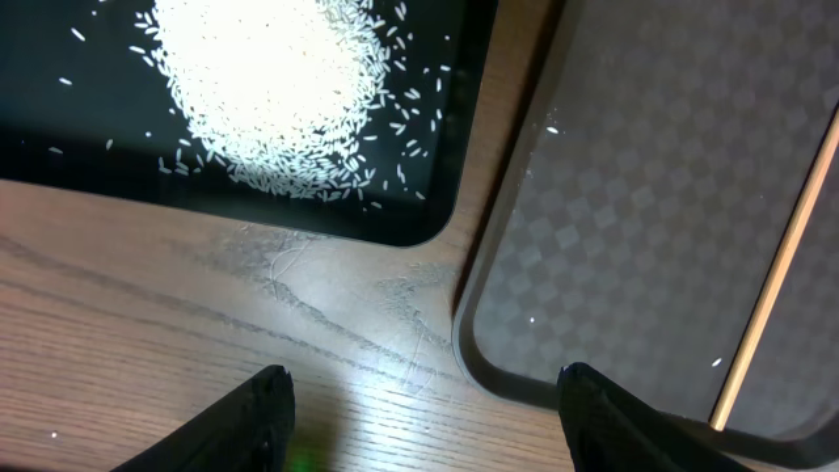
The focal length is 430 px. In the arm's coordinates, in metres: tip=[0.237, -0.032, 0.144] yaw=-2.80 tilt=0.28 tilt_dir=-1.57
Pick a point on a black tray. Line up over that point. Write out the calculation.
Black tray: pixel (114, 105)
Going straight down, the gripper lands at: (396, 255)
Error right in the picture: about -0.145 m
Error up in the picture: about 0.075 m
Picture right, in the arm's axes = (cos(yaw), sin(yaw)) = (cos(-2.80), sin(-2.80)) = (-0.942, -0.335)
Picture up, in the arm's axes = (-sin(yaw), cos(yaw)) = (0.335, -0.942)
Move = error right * picture right + error up * picture up = -0.145 * (-0.942, -0.335) + 0.075 * (0.335, -0.942) = (0.162, -0.022) m
Goal = tip + move = (0.237, -0.032) + (0.162, -0.022) = (0.399, -0.054) m
Length of the move = sqrt(0.162^2 + (-0.022)^2) = 0.163 m
Already lined up (within 0.02 m)? 0.163 >= 0.02, so no
